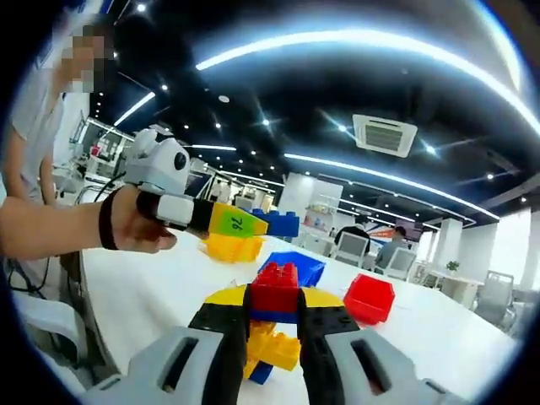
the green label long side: 1.1 inches.
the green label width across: 0.7 inches.
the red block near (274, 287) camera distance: 4.4 inches.
